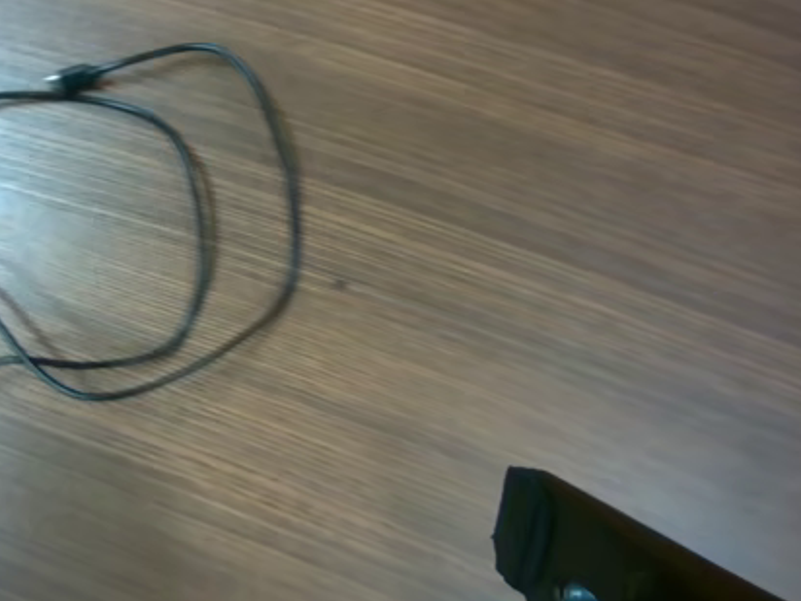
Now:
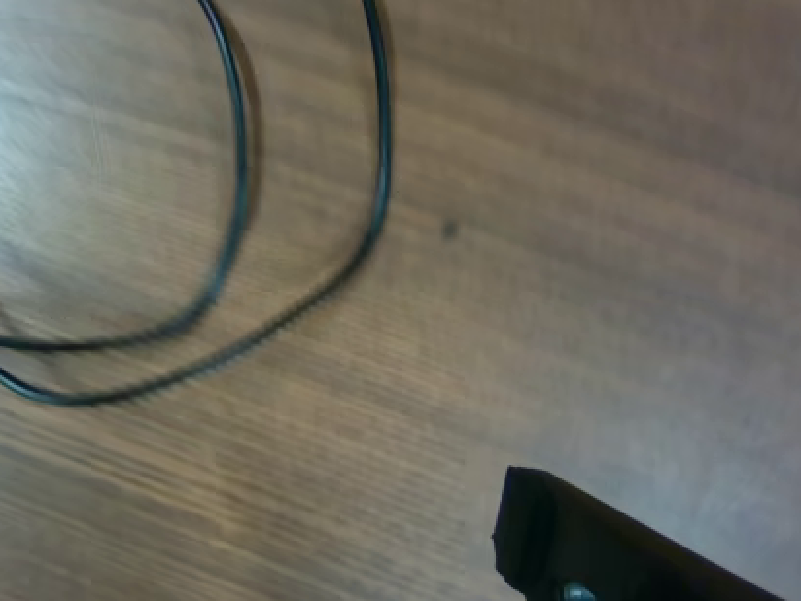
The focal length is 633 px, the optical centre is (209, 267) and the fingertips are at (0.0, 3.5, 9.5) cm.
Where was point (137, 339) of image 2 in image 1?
[137, 360]
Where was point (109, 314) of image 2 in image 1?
[119, 344]
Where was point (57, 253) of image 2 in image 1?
[85, 306]
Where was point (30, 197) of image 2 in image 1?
[67, 269]
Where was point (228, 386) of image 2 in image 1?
[196, 390]
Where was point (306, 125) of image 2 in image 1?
[244, 220]
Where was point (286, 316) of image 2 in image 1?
[232, 343]
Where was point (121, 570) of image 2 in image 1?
[130, 516]
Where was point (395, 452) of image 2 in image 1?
[310, 433]
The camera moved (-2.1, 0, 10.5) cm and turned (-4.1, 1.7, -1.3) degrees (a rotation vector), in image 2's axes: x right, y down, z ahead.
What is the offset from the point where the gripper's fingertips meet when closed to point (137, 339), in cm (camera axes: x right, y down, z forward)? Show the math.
In image 1: (137, 360)
Lens distortion: small
Without the rotation = (137, 360) rotated by (4.1, -1.7, 1.3) degrees = (117, 313)
Parallax in y = 313 - 339 = -26 px
Pixels from centre = 313 - 267 = 46 px
Depth = (focal length · move down - pixels from centre · move ahead) / parallax = (633 · 0 - 46 · 10.5) / (-26) = (0 - 483) / (-26) = -483 / (-26) = 18.6 cm
Right of the camera = (x - centre x) · depth / focal length = (137 - 209) · 18.6 / 633 = -2.1 cm
Down from the camera = (y - centre y) · depth / focal length = (339 - 267) · 18.6 / 633 = 2.1 cm
From the fingertips = (right, down, depth) - fingertips = (-2.1, 2.1, 18.6) - (0.0, 3.5, 9.5) = (-2.1, -1.4, 9.1) cm
Is that point where the fingertips would close? no
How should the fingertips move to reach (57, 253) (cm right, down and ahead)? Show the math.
In image 1: (85, 306)
Lens distortion: small
Without the rotation = (85, 306) rotated by (4.1, -1.7, 1.3) degrees = (65, 258)
Parallax in x = 65 - 57 = 8 px, too small to triangulate
Estimated depth ≈ 19.7 cm
Right of the camera = (x - centre x) · depth / focal length = (57 - 209) · 19.7 / 633 = -4.7 cm
Down from the camera = (y - centre y) · depth / focal length = (253 - 267) · 19.7 / 633 = -0.4 cm
From the fingertips = (right, down, depth) - fingertips = (-4.7, -0.4, 19.7) - (0.0, 3.5, 9.5) = (-4.7, -3.9, 10.2) cm
Is that point where the fingertips would close? no
